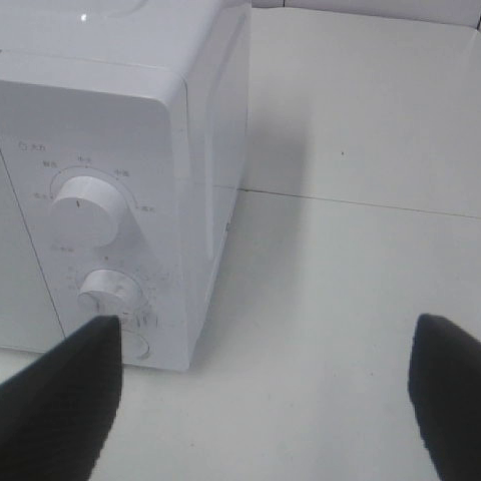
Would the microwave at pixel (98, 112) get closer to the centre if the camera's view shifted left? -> yes
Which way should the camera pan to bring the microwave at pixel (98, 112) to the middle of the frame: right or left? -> left
